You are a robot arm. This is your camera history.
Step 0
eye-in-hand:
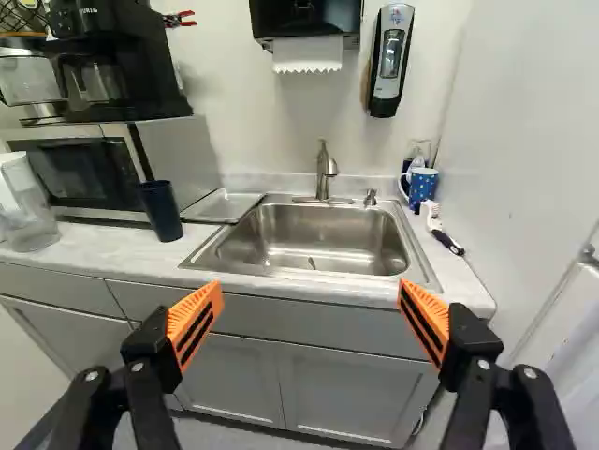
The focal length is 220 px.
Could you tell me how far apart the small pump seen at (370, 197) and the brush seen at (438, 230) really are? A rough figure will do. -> 30cm.
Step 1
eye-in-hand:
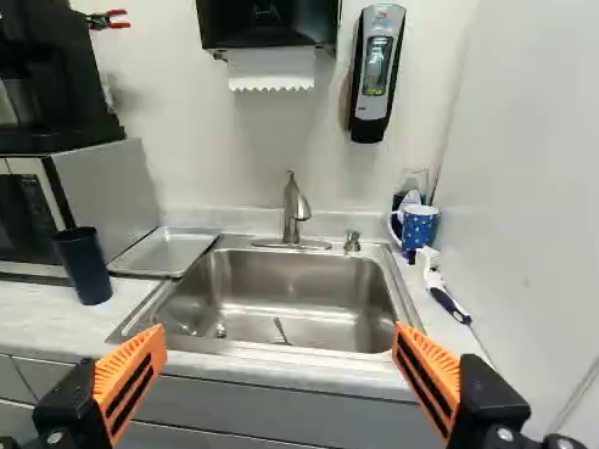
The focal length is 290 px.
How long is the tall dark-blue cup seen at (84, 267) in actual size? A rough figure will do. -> 18cm.
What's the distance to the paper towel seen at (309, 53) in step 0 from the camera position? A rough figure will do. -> 62cm.
